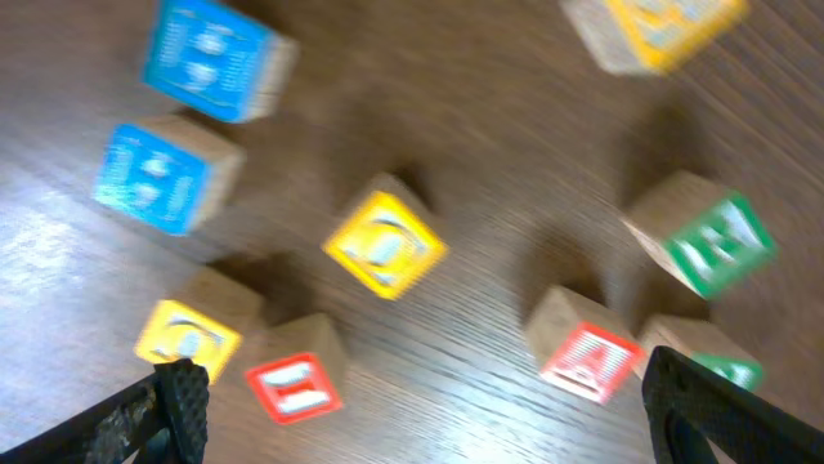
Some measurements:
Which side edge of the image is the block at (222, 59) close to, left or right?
left
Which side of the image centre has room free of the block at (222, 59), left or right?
right
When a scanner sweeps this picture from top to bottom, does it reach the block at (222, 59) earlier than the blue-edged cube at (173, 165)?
yes
